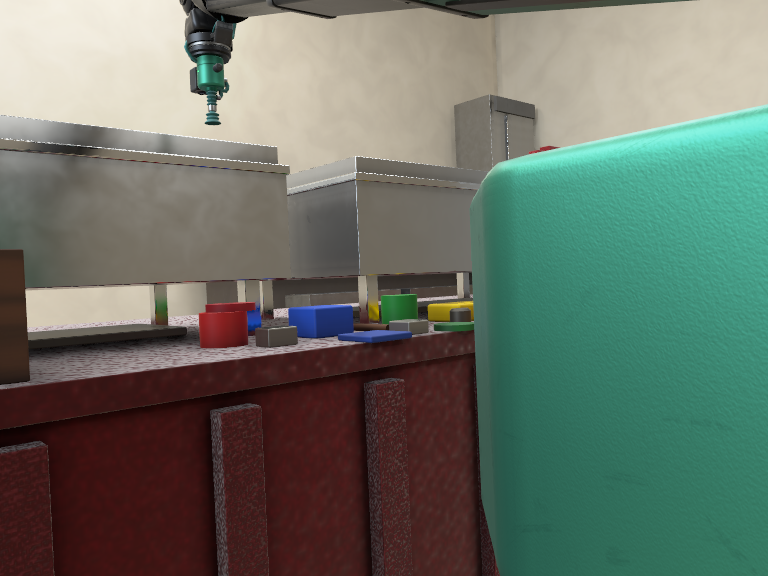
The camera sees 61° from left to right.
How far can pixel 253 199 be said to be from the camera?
112.2 centimetres

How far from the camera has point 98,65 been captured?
3968 mm

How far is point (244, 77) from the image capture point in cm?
462.6

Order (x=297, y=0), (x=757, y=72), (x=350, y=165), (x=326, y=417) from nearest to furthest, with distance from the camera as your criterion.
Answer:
(x=297, y=0) < (x=326, y=417) < (x=350, y=165) < (x=757, y=72)

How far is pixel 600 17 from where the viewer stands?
5.618 m

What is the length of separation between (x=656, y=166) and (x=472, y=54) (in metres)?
6.597

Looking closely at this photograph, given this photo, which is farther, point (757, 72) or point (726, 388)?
point (757, 72)

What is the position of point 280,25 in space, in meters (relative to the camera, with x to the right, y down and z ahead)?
(-0.775, -1.965, 4.832)

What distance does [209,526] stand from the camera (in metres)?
0.797

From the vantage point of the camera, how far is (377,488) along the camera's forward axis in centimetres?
94.1

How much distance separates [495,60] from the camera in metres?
6.480

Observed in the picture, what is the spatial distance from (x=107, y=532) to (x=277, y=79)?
4503 mm

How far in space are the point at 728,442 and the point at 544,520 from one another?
3.9 cm

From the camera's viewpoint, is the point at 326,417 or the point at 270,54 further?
the point at 270,54

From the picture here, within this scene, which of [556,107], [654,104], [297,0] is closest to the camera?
[297,0]

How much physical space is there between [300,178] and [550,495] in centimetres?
136.3

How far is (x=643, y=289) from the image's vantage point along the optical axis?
0.104m

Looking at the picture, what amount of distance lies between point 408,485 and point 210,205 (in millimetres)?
550

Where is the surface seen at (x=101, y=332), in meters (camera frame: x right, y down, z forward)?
(-0.492, 0.077, 1.124)

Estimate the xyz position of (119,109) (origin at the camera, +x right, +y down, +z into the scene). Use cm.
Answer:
(-165.8, -111.9, 404.7)

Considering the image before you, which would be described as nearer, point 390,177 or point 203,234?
point 203,234

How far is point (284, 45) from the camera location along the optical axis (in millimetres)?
4852
